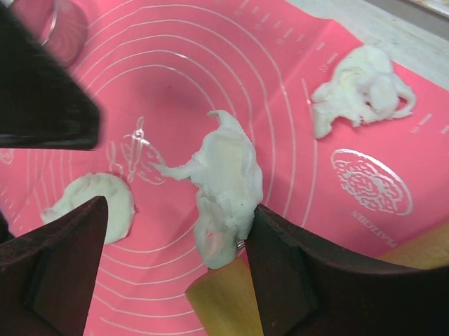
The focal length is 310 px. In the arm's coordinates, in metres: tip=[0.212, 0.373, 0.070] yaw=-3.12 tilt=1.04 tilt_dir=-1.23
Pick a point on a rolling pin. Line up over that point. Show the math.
Rolling pin: pixel (447, 245)
Where the gripper would land: (219, 201)
Gap right in the picture ≈ 0.113 m
Gap up in the picture ≈ -0.016 m
Picture right, in the arm's axes = (cos(yaw), sin(yaw)) = (cos(-3.12), sin(-3.12)) = (-1.000, -0.022)
Picture up, in the arm's axes = (-sin(yaw), cos(yaw)) = (0.022, -1.000)
Move = gap right × picture right + gap up × picture up = 0.113 × (-1.000, -0.022) + (-0.016) × (0.022, -1.000) = (-0.113, 0.014) m
New position = tip + move = (0.212, 0.373) + (-0.113, 0.014) = (0.099, 0.387) m
Length of the move = √((-0.113)² + 0.014²) = 0.114 m
Lined up before the move (within 0.02 m)? 0.114 ≥ 0.02, so no
